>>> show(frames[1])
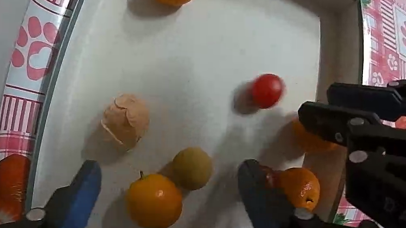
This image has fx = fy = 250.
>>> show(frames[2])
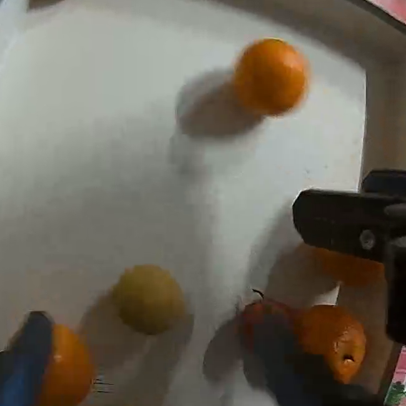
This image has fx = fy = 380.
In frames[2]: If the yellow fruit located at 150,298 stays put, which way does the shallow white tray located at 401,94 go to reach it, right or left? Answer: left
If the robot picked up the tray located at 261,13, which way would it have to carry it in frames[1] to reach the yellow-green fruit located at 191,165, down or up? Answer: down
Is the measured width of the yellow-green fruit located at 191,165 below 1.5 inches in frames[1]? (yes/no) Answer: Yes
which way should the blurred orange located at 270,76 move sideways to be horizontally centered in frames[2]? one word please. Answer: left
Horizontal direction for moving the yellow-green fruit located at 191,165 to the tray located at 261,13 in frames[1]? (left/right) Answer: right
